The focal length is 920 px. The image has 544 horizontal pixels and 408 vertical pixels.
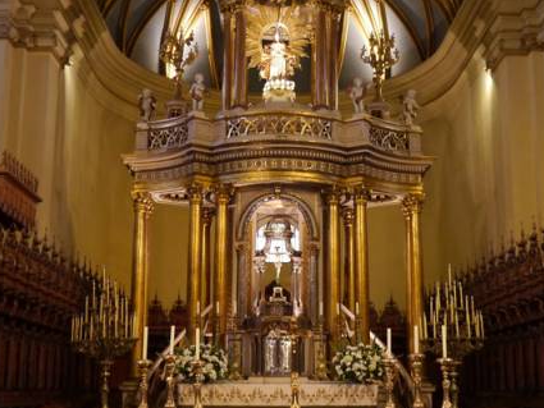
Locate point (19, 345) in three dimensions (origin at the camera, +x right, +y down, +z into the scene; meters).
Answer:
(-3.37, 1.90, 12.30)

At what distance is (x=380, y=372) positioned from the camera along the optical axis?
38.0 feet

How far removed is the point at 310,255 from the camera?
13261 millimetres

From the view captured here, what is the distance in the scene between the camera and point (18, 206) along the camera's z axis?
9.20 meters

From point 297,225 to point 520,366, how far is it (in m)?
3.75

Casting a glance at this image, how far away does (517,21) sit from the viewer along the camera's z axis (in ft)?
47.7

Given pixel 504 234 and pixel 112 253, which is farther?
pixel 112 253

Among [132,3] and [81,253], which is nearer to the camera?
[81,253]

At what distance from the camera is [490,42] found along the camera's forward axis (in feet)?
49.7

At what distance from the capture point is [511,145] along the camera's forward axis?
14163 millimetres

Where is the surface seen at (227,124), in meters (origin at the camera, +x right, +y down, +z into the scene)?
(-0.66, -1.17, 13.53)

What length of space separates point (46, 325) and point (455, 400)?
5.86 m

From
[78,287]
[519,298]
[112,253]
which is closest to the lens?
[519,298]

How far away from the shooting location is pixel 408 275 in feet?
44.4

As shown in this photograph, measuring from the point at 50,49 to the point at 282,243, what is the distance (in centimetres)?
470

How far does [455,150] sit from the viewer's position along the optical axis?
1827 cm

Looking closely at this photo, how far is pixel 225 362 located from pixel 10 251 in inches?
121

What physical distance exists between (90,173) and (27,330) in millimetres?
5259

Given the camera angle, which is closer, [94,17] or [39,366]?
[39,366]

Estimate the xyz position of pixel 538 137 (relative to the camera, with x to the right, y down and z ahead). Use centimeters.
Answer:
(405, -101, 1393)

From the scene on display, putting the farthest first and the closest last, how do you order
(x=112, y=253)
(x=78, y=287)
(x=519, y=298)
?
(x=112, y=253) > (x=78, y=287) > (x=519, y=298)

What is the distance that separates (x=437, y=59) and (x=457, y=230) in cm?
358

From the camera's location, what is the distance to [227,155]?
1325 cm
